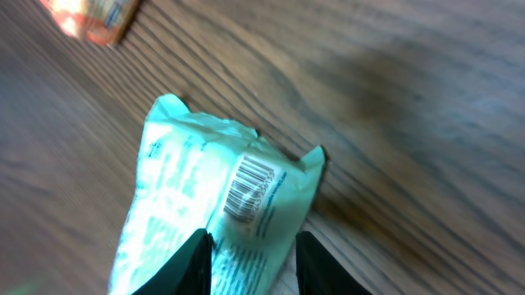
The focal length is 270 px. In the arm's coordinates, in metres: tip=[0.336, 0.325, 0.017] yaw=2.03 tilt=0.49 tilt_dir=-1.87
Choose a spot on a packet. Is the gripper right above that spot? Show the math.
Packet: pixel (219, 183)
Where the gripper would land: (266, 236)
Offset right in the picture: about -0.017 m
Offset up in the picture: about 0.020 m
Picture right, in the arm's axes = (cos(yaw), sin(yaw)) = (cos(2.03), sin(2.03)) = (-0.443, 0.896)
Picture up, in the arm's axes = (-sin(yaw), cos(yaw)) = (-0.896, -0.443)
Move = offset right * picture right + offset up * picture up = -0.017 * (-0.443, 0.896) + 0.020 * (-0.896, -0.443) = (-0.010, -0.024) m
Goal = tip + move = (0.336, 0.325) + (-0.010, -0.024) = (0.326, 0.301) m
Distance to move = sqrt((-0.010)^2 + (-0.024)^2) = 0.026 m
Lined up (within 0.02 m)? 0.026 >= 0.02, so no
